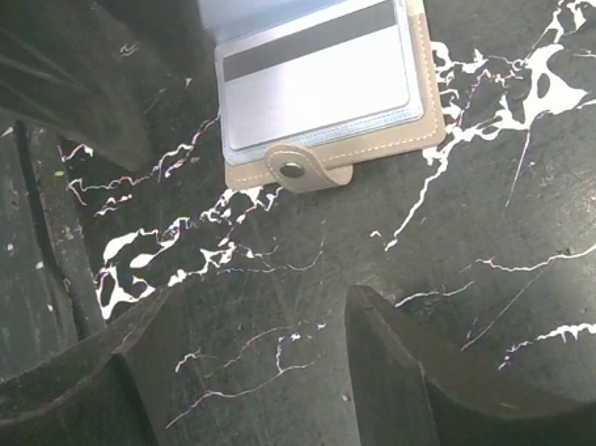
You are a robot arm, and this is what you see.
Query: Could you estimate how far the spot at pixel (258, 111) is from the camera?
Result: ~263 mm
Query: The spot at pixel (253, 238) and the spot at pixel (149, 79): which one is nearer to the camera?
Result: the spot at pixel (253, 238)
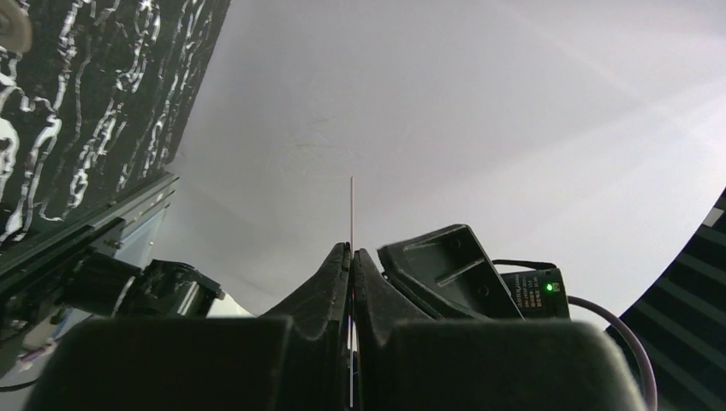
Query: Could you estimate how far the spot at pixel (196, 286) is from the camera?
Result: ~412 mm
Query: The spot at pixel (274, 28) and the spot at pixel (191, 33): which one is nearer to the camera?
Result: the spot at pixel (191, 33)
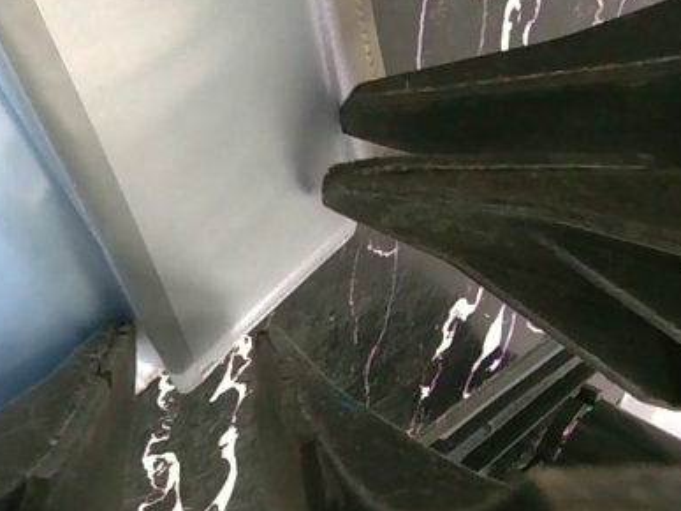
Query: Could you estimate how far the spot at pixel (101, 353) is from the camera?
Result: ~118 mm
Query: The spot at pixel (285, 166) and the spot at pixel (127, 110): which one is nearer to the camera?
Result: the spot at pixel (127, 110)
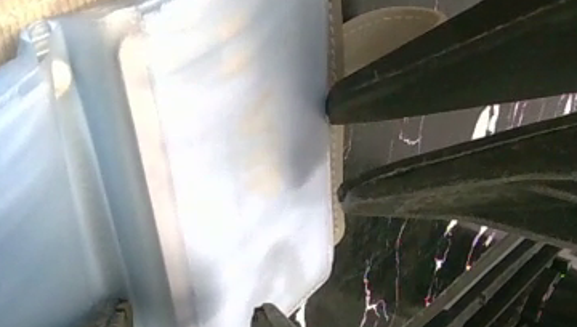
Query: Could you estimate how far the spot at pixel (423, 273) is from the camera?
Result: ~294 mm
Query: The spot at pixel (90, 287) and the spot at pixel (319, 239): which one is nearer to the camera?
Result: the spot at pixel (90, 287)
